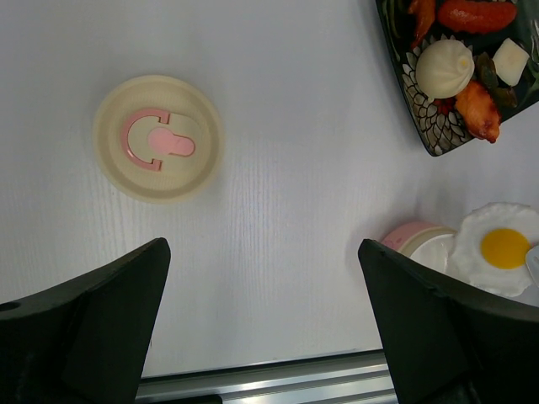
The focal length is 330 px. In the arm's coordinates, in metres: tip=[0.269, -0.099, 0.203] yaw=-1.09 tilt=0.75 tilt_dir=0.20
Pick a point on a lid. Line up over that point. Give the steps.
Lid: pixel (157, 130)
Spot straight below the gripper: (220, 195)
Error right in the image ≈ -0.058 m
Error up in the image ≈ 0.063 m
Image right, in the arm's axes = (cos(yaw), sin(yaw)) = (cos(-1.09), sin(-1.09)) = (0.462, -0.887)
Image up, in the arm's axes = (-sin(yaw), cos(yaw)) = (0.887, 0.462)
Move = error right * image right + error up * image up = -0.058 * (0.462, -0.887) + 0.063 * (0.887, 0.462) = (0.029, 0.081) m
Target = tip + move = (0.269, -0.099) + (0.029, 0.081) = (0.298, -0.018) m
Distance to move = sqrt(0.029^2 + 0.081^2) = 0.086 m
Lined up before the move (within 0.02 m)? 0.086 >= 0.02, so no
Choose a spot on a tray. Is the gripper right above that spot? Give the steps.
Tray: pixel (439, 122)
Spot straight below the gripper: (220, 195)
Error right in the image ≈ 0.242 m
Error up in the image ≈ 0.081 m
Image right, in the arm's axes = (cos(yaw), sin(yaw)) = (cos(-1.09), sin(-1.09)) = (0.462, -0.887)
Image up, in the arm's axes = (-sin(yaw), cos(yaw)) = (0.887, 0.462)
Move = error right * image right + error up * image up = 0.242 * (0.462, -0.887) + 0.081 * (0.887, 0.462) = (0.184, -0.177) m
Target = tip + move = (0.269, -0.099) + (0.184, -0.177) = (0.453, -0.276) m
Distance to move = sqrt(0.184^2 + (-0.177)^2) = 0.255 m
Lined up (within 0.02 m)? 0.255 >= 0.02, so no
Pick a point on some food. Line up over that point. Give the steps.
Food: pixel (444, 69)
Spot straight below the gripper: (220, 195)
Error right in the image ≈ 0.219 m
Error up in the image ≈ 0.130 m
Image right, in the arm's axes = (cos(yaw), sin(yaw)) = (cos(-1.09), sin(-1.09)) = (0.462, -0.887)
Image up, in the arm's axes = (-sin(yaw), cos(yaw)) = (0.887, 0.462)
Move = error right * image right + error up * image up = 0.219 * (0.462, -0.887) + 0.130 * (0.887, 0.462) = (0.216, -0.134) m
Target = tip + move = (0.269, -0.099) + (0.216, -0.134) = (0.485, -0.233) m
Distance to move = sqrt(0.216^2 + (-0.134)^2) = 0.254 m
Lined up before the move (within 0.02 m)? 0.254 >= 0.02, so no
